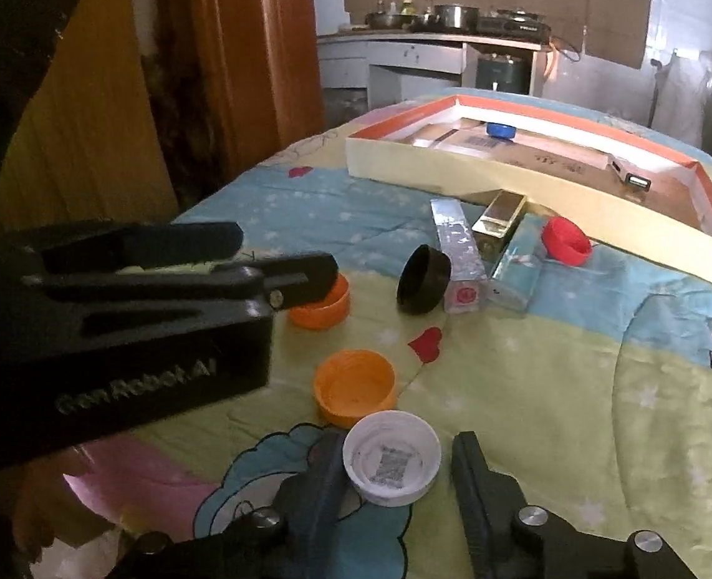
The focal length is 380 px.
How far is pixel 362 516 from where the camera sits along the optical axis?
0.341 feet

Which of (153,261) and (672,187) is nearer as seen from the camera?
(153,261)

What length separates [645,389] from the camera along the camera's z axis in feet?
0.402

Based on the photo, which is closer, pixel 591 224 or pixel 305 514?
pixel 305 514

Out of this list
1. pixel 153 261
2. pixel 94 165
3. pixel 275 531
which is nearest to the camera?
pixel 275 531

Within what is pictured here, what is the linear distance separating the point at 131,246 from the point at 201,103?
0.772ft

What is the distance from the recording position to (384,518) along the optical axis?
4.04 inches

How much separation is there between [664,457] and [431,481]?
0.302 ft

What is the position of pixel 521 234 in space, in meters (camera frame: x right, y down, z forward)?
(0.091, -0.033, 0.201)

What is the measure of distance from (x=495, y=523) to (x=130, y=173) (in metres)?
0.319

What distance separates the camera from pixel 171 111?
278 mm

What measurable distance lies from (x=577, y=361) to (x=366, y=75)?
203.8 cm

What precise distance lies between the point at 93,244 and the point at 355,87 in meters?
2.076

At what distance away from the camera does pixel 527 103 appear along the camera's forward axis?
1.841 ft

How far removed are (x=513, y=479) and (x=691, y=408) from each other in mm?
103

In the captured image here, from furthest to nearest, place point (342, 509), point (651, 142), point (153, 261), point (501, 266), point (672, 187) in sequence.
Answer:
point (651, 142), point (672, 187), point (501, 266), point (153, 261), point (342, 509)

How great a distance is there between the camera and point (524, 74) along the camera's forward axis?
4.879 ft

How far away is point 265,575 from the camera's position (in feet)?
0.192

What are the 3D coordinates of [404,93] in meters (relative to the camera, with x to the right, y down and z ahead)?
(0.249, -1.151, 2.036)

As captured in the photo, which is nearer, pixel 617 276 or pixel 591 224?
pixel 617 276

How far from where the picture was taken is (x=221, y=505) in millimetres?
112

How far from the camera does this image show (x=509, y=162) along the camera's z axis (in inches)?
11.73

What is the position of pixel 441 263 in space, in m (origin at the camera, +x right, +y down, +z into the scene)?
(0.036, -0.011, 0.161)
